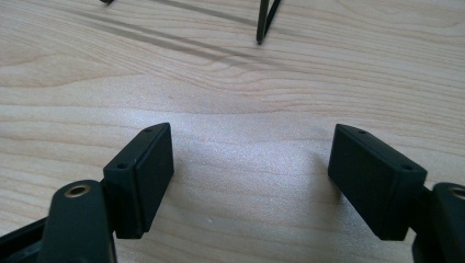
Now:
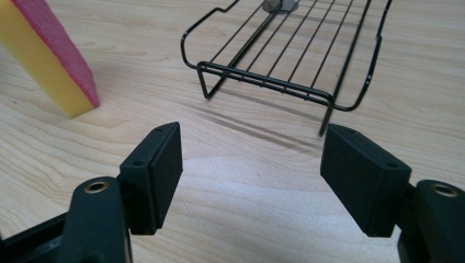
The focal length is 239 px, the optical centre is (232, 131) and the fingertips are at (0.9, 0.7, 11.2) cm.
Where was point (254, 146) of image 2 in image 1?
[168, 61]
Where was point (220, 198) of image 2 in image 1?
[113, 133]
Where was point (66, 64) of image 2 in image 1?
out of view
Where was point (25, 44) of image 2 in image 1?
out of view
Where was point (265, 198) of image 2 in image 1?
[179, 128]
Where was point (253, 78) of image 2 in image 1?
out of view
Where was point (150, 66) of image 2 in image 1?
out of view
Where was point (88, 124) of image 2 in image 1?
out of view
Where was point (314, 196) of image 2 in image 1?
[246, 120]
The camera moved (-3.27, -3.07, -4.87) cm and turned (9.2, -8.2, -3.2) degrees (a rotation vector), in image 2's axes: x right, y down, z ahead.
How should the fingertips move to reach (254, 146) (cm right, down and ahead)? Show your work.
Match in image 1: (168, 61)
Lens distortion: small
With the camera's turn undone = (168, 61) rotated by (-9.2, 8.2, 3.2) degrees = (208, 100)
Disparity in x = 208 - 254 = -46 px
Pixels from centre = 208 - 232 = -24 px
Depth = (focal length × move right - pixels from centre × move ahead) / disparity = (239 × (-3.27) - (-24) × (-4.87)) / (-46) = (-781.53 - 116.88) / (-46) = -898.41 / (-46) = 19.5 cm
Right of the camera = (x - centre x) × depth / focal length = (254 - 232) × 19.5 / 239 = 1.8 cm
Down from the camera = (y - centre y) × depth / focal length = (146 - 131) × 19.5 / 239 = 1.2 cm
From the fingertips = (right, down, depth) - fingertips = (1.8, 1.2, 19.5) - (0.9, 0.7, 11.2) = (0.9, 0.5, 8.3) cm
Between the fingers? no
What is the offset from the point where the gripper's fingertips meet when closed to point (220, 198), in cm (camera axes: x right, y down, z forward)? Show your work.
Match in image 1: (113, 133)
Lens distortion: small
With the camera's turn undone = (113, 133) rotated by (-9.2, 8.2, 3.2) degrees = (151, 165)
Disparity in x = 151 - 220 = -69 px
Pixels from centre = 151 - 232 = -81 px
Depth = (focal length × move right - pixels from centre × move ahead) / disparity = (239 × (-3.27) - (-81) × (-4.87)) / (-69) = (-781.53 - 394.47) / (-69) = -1176 / (-69) = 17.0 cm
Right of the camera = (x - centre x) × depth / focal length = (220 - 232) × 17.0 / 239 = -0.9 cm
Down from the camera = (y - centre y) × depth / focal length = (198 - 131) × 17.0 / 239 = 4.8 cm
From the fingertips = (right, down, depth) - fingertips = (-0.9, 4.8, 17.0) - (0.9, 0.7, 11.2) = (-1.8, 4.1, 5.8) cm
Between the fingers? no
